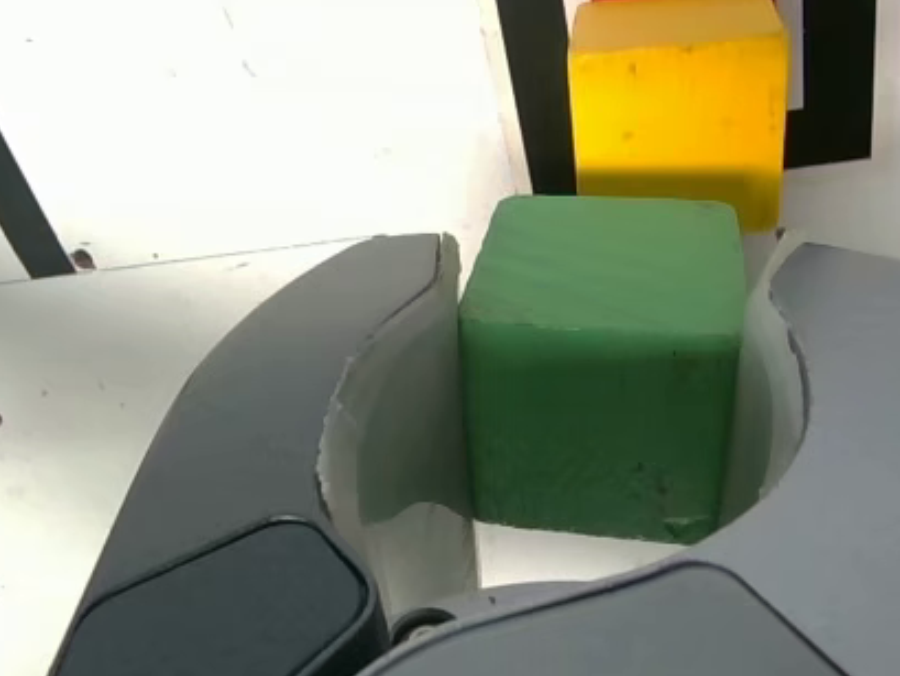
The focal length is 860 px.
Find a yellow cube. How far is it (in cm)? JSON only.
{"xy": [678, 75], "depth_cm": 15.9}
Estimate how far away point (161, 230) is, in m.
0.29
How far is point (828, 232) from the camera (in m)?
0.26
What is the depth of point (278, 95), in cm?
26.1
